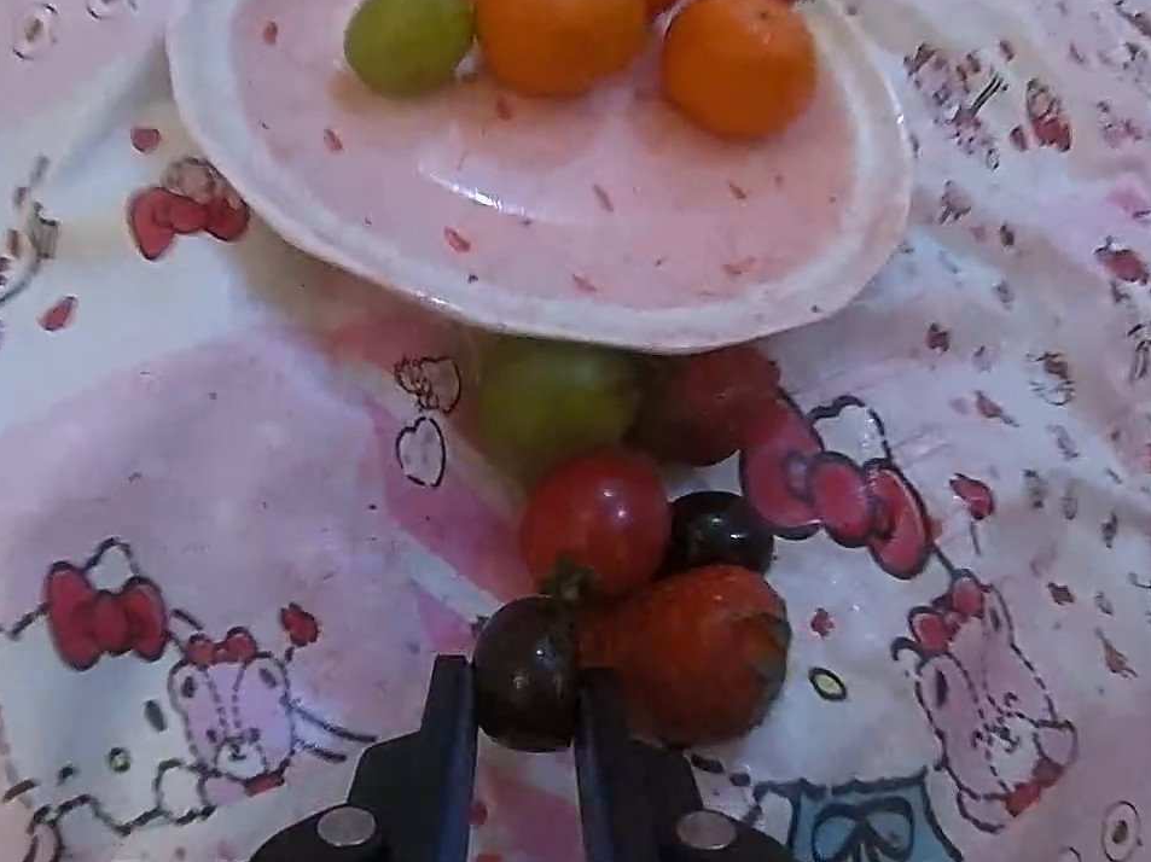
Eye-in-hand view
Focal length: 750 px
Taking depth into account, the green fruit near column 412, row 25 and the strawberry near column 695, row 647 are 6.0 inches apart.
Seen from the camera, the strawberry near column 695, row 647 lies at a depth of 4.9 inches.
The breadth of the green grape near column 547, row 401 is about 1.2 inches.
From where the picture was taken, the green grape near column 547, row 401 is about 5.4 inches away.
